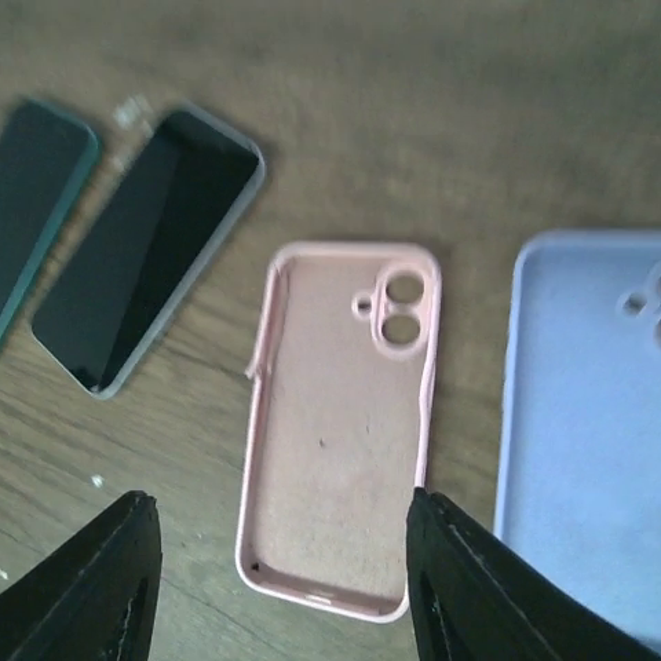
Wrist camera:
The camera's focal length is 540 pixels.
**Question:** Which way is the lavender case at [616, 426], left or right of the gripper jaws?
**Answer:** right

**Question:** what's the forward distance to the lavender case at [616, 426] from the fingertips along the tool axis
(in centimeters) Digits only.
**Answer:** 9.7

**Question:** Give the lateral move that would center the gripper on the empty pink case at [340, 426]. (in centimeters) Digits only. Use signs: + is right.
**Answer:** +2.5

